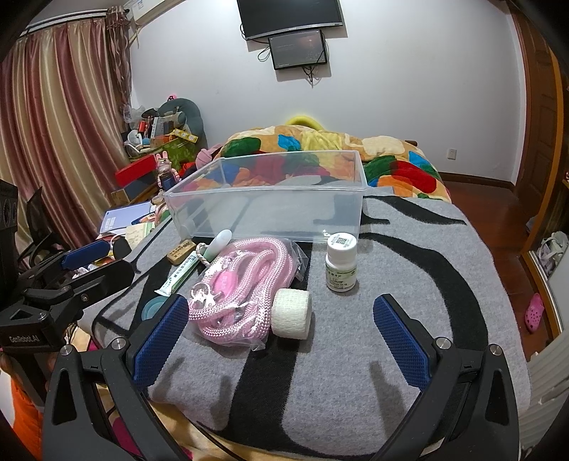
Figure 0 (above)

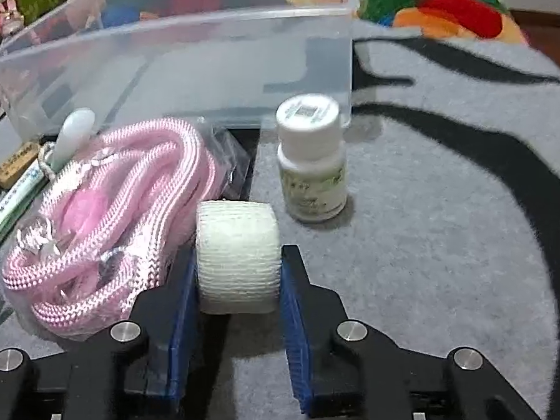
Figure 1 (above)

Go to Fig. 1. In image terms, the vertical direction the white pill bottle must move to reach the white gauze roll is down.
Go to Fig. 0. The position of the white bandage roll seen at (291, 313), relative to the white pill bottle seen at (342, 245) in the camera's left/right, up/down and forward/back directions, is 4.3 cm to the left, 4.4 cm down and 3.0 cm back.
